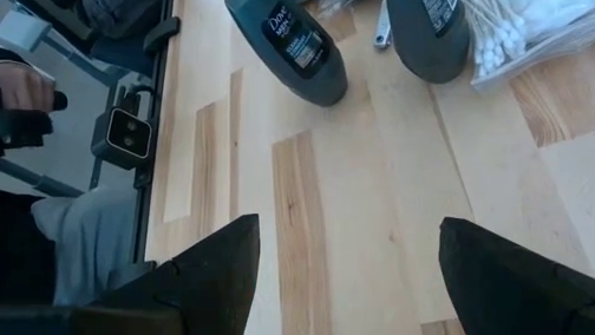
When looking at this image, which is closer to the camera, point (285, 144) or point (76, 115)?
point (285, 144)

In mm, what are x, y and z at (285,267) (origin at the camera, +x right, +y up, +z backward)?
(-8, -69, -266)

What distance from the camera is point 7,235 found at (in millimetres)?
753

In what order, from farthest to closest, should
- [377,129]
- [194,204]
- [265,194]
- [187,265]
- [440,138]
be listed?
1. [194,204]
2. [265,194]
3. [377,129]
4. [440,138]
5. [187,265]

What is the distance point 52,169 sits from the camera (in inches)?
93.22

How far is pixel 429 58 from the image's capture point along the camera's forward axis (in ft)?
0.729

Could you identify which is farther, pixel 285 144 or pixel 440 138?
pixel 285 144

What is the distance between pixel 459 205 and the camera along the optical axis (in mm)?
219

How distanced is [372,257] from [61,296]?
76.0 centimetres

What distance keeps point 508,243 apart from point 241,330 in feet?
0.212

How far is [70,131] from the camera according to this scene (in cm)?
244.4

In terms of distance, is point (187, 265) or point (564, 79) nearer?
point (187, 265)

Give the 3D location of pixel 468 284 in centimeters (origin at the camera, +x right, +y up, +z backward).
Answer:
(4.0, -2.7, -8.7)

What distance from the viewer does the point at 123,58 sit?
1274 millimetres

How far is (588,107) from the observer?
7.94 inches

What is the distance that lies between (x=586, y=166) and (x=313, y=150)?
17.1 centimetres

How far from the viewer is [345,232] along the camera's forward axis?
25.2 centimetres

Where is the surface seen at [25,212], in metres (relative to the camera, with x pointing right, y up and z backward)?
(-0.572, -0.096, -0.827)

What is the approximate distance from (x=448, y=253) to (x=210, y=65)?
1.190ft

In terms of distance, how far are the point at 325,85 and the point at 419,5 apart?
0.093 m

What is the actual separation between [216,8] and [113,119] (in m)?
0.178

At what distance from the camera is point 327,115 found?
0.980 ft

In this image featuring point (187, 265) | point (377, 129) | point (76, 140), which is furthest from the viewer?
point (76, 140)
